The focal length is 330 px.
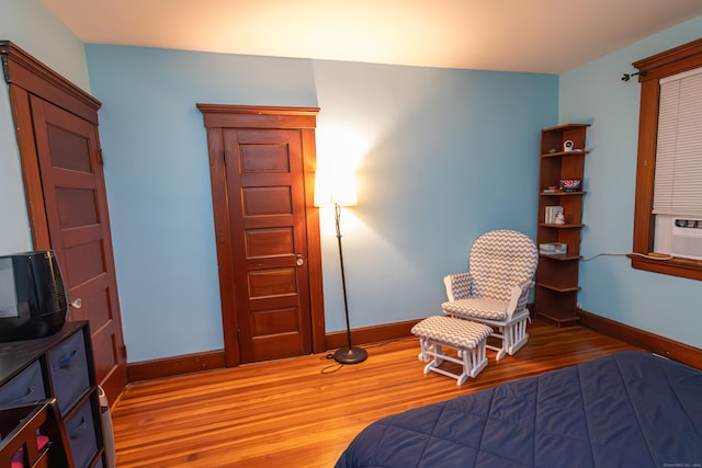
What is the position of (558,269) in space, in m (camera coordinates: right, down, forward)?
(2.27, 0.38, 3.62)

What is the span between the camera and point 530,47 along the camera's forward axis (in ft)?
9.33

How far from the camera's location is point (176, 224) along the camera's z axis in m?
2.71

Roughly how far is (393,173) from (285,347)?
1.92m

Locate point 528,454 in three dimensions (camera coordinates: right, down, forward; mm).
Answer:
(579, 720, 1083)

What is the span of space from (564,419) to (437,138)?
263 centimetres

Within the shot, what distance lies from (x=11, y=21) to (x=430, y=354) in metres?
3.45

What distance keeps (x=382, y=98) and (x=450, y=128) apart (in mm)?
770

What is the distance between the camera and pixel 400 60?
302cm

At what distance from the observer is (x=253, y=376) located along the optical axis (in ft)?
9.05

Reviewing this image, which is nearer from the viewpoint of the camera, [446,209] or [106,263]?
[106,263]

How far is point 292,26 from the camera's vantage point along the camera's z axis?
2.34 meters

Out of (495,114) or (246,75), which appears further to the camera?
(495,114)

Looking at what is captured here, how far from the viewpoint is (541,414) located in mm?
1271

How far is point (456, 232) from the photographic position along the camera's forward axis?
345 cm

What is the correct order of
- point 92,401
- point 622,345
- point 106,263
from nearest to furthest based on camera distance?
point 92,401 < point 106,263 < point 622,345

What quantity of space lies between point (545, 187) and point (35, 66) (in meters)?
4.24

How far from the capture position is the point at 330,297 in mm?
3135

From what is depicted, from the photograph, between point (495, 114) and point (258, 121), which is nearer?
point (258, 121)

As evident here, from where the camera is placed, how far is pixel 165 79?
2588 millimetres

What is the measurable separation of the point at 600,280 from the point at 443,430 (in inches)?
119

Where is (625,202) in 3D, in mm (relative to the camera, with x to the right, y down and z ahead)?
(2532, -293, 3055)

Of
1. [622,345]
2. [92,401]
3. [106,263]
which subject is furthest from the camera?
[622,345]
